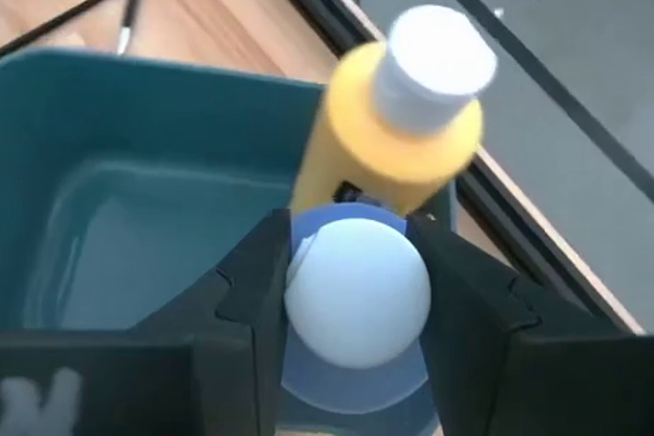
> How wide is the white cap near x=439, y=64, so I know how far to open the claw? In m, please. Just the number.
0.032
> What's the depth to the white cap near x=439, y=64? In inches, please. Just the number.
4.5
